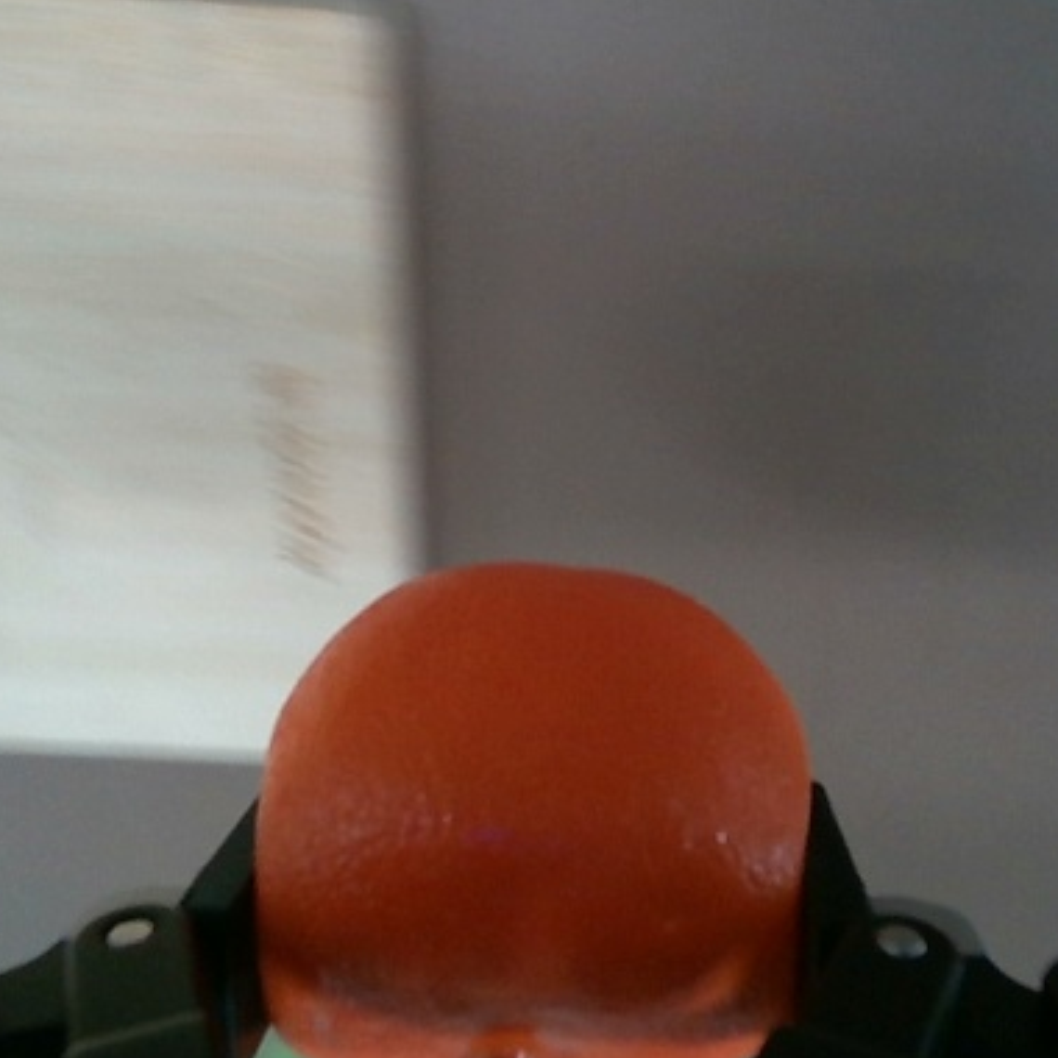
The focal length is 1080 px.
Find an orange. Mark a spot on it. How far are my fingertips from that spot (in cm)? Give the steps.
Where the fingertips would meet: at (545, 862), depth ≈ 16.4 cm
Orange: at (533, 806), depth ≈ 11.9 cm
Forward = object depth − fingertip depth = 11.9 − 16.4 = -4.5 cm
Right of the fingertips ≈ 0.2 cm
Down from the fingertips ≈ -2.4 cm
Straight-line distance = √(forward² + right² + down²) = √((-4.5)² + 0.2² + (-2.4)²) = 5.1 cm
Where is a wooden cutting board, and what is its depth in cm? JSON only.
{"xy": [62, 366], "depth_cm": 25.5}
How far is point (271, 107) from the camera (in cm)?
21.7
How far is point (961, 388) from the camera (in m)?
0.279
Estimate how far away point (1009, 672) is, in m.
0.347
